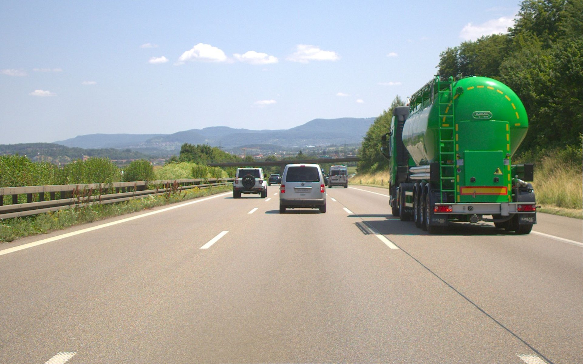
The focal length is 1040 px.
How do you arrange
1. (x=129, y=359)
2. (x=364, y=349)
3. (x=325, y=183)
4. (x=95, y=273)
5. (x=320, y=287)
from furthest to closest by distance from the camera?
1. (x=325, y=183)
2. (x=95, y=273)
3. (x=320, y=287)
4. (x=364, y=349)
5. (x=129, y=359)

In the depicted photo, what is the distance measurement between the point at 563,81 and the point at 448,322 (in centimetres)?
5904

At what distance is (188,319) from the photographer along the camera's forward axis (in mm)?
10500

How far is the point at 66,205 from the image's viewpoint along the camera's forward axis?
2904 centimetres

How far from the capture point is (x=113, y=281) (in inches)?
560

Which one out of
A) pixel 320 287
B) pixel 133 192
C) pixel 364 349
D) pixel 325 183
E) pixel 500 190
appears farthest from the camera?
pixel 133 192

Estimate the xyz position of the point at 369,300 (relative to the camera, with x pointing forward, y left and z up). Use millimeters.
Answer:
(12233, -945, -1424)

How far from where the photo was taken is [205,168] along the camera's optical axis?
73498 millimetres

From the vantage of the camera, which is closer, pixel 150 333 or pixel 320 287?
pixel 150 333

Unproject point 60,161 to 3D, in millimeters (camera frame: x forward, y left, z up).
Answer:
(35185, 7731, 580)

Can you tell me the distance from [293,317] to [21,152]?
2399 centimetres

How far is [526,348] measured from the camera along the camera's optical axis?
889 centimetres

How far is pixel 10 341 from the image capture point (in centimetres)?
920

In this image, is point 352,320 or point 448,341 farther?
point 352,320

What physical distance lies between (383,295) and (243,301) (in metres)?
1.79

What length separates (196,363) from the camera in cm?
818

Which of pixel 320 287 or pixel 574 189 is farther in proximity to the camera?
pixel 574 189

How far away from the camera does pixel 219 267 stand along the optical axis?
53.1 feet

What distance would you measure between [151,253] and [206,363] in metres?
11.0

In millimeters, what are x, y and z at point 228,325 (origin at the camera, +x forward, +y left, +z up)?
(10076, 589, -1414)

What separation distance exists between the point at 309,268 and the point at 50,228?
1102 cm

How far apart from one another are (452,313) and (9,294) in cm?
533

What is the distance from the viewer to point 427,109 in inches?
1146
